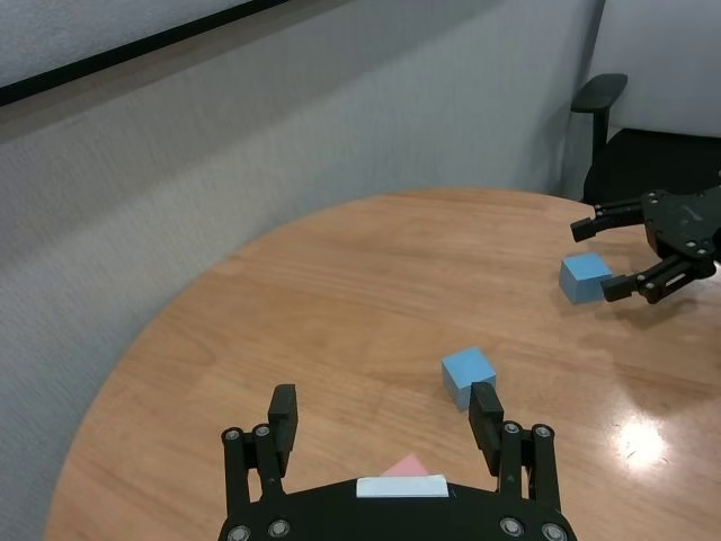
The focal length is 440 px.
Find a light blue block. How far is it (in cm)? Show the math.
Position in the image: (466, 366)
Edges: (447, 388), (488, 364)
Size in pixels = √((488 - 447)² + (388 - 364)²) = 48 px
Actual size ≈ 3.6 cm
Depth = focal length × actual size / size in pixels = 440 × 3.6 / 48 = 33.0 cm
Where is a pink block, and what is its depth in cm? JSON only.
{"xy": [409, 467], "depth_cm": 27.7}
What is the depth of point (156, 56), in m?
0.41
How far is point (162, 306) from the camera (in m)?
0.51
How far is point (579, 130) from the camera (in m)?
1.30
